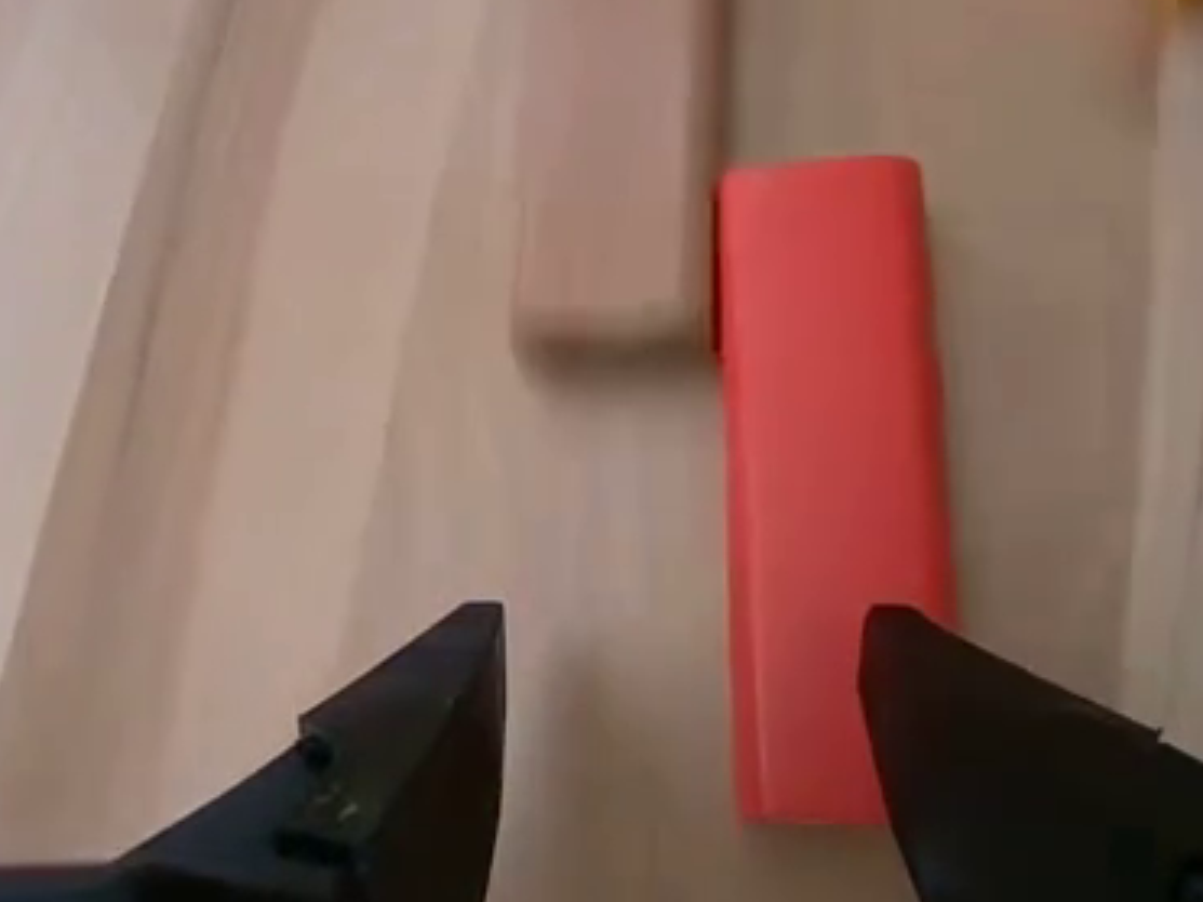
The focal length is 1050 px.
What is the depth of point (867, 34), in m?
0.141
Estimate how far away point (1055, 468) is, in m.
0.126
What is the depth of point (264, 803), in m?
0.066
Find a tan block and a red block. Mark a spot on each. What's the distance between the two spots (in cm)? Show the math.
Tan block: at (627, 102), depth ≈ 13.5 cm
Red block: at (834, 475), depth ≈ 11.6 cm
Gap across the image ≈ 5.3 cm
Depth gap = 13.5 - 11.6 = 1.9 cm
Total distance = √(gap across the image² + depth gap²) = √(5.3² + 1.9²) = 5.6 cm
